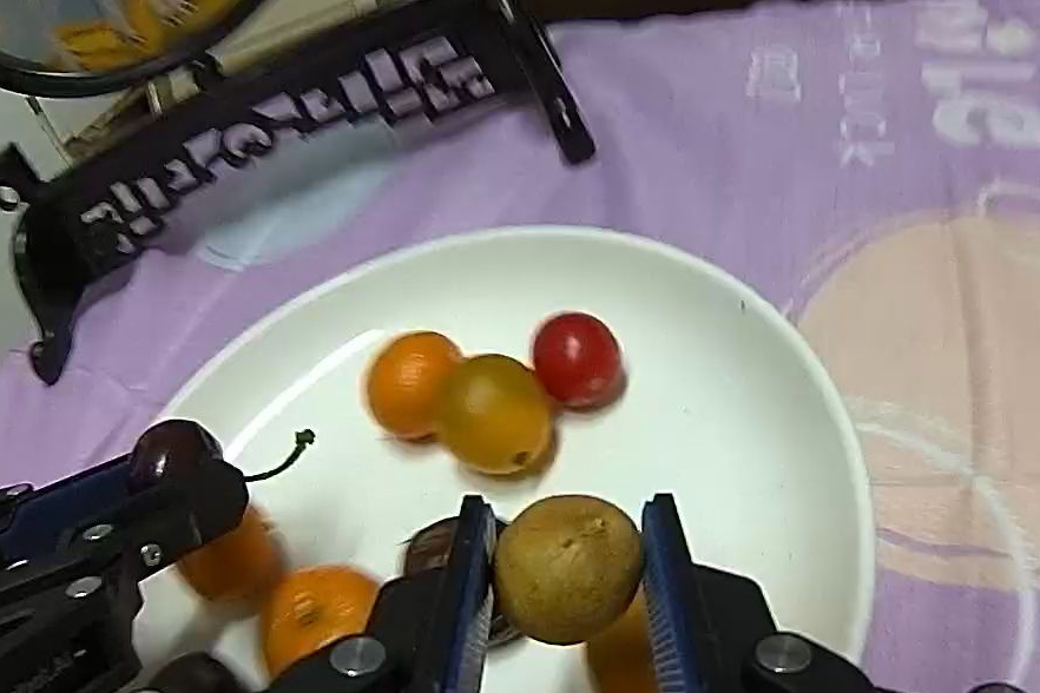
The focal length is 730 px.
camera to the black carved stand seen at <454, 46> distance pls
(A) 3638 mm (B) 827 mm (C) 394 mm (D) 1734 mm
(C) 394 mm
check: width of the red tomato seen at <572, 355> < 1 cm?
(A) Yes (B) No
(B) No
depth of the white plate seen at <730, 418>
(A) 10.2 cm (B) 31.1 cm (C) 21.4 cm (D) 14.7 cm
(C) 21.4 cm
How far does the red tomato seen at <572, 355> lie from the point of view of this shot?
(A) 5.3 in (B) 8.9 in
(B) 8.9 in
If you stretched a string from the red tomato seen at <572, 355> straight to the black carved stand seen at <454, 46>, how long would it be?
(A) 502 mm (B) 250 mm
(B) 250 mm
